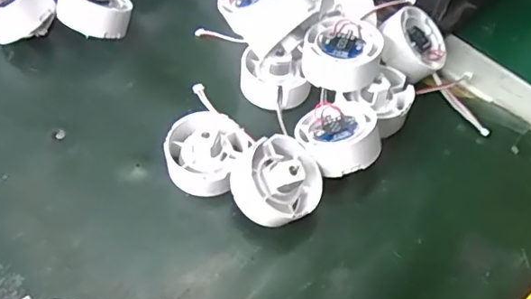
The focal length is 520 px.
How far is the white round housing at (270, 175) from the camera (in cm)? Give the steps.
Edges: (229, 181), (323, 181)
True size ≈ 6.1 cm
Size in the image = 323 - 229 = 94 px
Depth = focal length × true size / size in the image = 520 × 6.1 / 94 = 33.7 cm
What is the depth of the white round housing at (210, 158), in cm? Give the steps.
Edges: (163, 144), (251, 144)
True size ≈ 6.0 cm
Size in the image = 251 - 163 = 88 px
Depth = focal length × true size / size in the image = 520 × 6.0 / 88 = 35.5 cm
